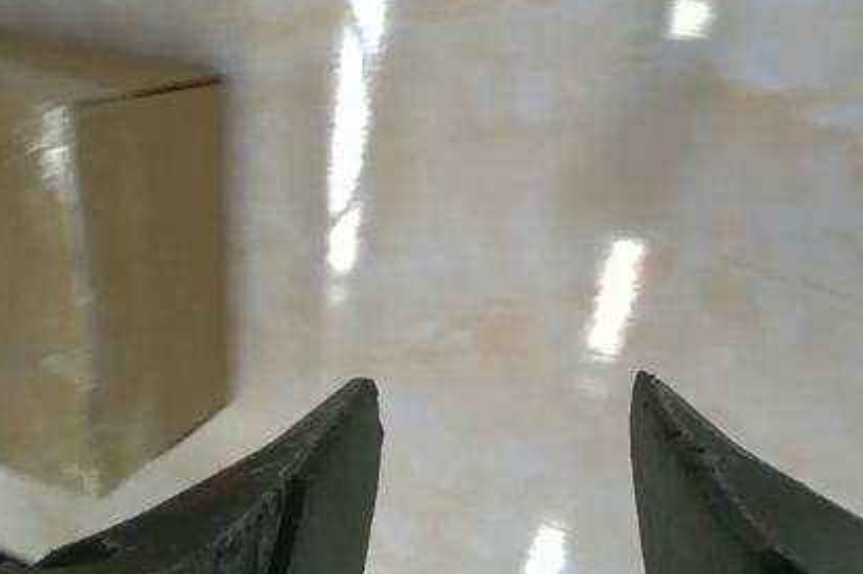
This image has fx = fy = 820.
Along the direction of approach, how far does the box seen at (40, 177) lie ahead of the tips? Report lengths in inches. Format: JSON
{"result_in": 2.5}
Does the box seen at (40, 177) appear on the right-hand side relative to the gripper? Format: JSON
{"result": false}
